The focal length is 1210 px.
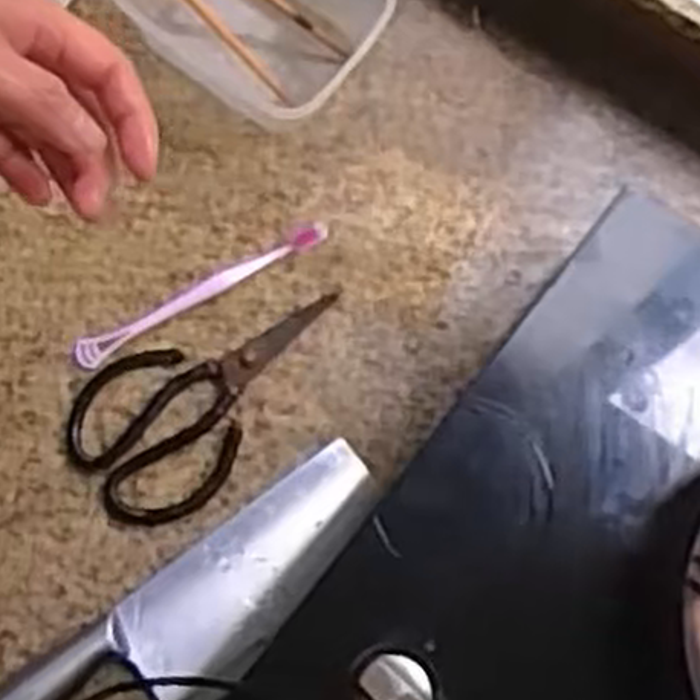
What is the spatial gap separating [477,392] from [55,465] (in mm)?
255

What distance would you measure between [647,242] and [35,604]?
407mm

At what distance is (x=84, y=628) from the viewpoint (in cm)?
70.1

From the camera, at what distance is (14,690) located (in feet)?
2.239

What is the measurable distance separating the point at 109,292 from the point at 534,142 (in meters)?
0.288

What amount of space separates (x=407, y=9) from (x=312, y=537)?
0.355m

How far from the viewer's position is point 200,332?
2.442ft

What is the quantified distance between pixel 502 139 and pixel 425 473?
241 mm

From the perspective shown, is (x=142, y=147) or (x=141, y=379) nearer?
(x=142, y=147)

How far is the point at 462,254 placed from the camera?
0.773m

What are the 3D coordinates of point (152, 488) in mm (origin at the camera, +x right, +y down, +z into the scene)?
(-119, 83, 723)

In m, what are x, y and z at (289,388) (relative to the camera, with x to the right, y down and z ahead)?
(-0.038, 0.023, 0.744)

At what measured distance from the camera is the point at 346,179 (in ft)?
2.550

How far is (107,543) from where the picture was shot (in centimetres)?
71.6

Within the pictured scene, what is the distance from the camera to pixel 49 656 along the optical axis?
0.694m

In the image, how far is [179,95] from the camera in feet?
2.558

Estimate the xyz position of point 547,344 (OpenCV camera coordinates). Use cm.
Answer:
(10.8, -0.4, 69.1)

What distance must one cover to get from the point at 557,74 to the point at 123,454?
0.378m

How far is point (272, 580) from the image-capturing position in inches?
28.22
